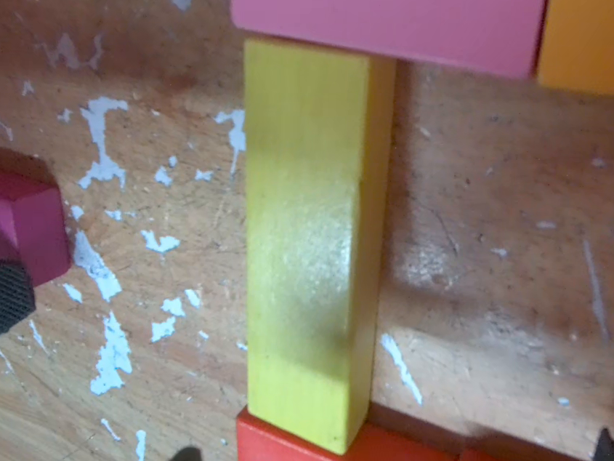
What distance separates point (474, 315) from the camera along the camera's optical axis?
114 millimetres

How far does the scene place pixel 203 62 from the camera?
0.135 metres

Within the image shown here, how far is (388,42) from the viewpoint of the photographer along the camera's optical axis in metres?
0.089

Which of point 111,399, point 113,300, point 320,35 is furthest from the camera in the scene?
point 111,399

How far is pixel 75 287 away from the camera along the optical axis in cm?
19.9

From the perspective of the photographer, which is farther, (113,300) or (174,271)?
(113,300)

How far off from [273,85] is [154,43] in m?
0.052

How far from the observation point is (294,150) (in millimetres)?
111

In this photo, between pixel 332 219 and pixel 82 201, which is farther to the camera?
pixel 82 201

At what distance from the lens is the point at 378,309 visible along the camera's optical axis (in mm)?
128

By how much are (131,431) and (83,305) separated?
0.160ft

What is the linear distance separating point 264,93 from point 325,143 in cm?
1.8

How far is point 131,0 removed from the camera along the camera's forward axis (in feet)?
0.468

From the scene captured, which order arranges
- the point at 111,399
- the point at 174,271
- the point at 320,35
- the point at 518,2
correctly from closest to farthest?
the point at 518,2 → the point at 320,35 → the point at 174,271 → the point at 111,399

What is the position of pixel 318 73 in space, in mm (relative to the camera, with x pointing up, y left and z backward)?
(31, -3, -101)

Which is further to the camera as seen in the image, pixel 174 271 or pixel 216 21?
pixel 174 271

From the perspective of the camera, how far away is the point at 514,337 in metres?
0.110

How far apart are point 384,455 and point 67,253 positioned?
130 mm

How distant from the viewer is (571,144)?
3.54 inches

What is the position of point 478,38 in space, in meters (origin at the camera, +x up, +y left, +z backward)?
(0.031, -0.030, -0.079)

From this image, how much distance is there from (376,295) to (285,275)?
0.023 m

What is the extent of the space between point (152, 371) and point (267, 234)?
0.301 ft

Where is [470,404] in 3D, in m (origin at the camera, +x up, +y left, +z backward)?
(-0.041, -0.042, -0.122)
